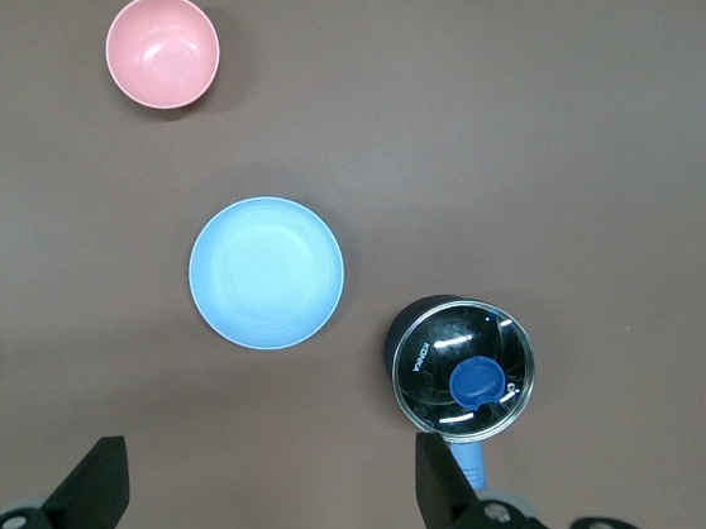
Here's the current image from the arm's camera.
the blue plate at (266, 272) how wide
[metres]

0.202 metres

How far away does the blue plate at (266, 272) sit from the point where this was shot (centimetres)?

65.5 centimetres

